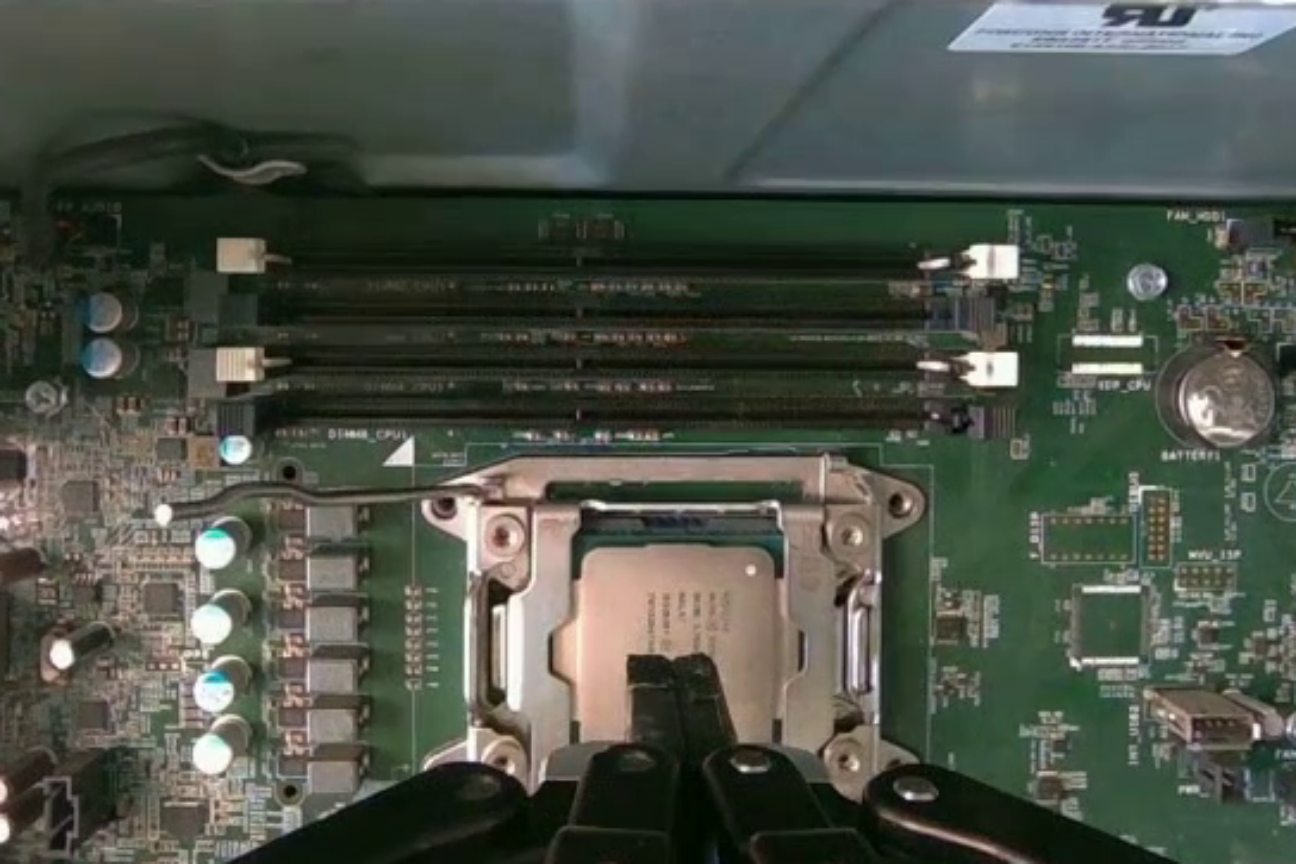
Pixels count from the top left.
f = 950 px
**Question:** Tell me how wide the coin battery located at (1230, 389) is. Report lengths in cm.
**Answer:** 2.0cm

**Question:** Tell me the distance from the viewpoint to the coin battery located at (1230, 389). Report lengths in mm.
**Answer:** 191mm

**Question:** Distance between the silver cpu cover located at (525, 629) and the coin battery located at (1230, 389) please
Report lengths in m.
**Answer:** 0.151m

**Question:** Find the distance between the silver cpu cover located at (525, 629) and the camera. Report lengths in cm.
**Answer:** 18.5cm

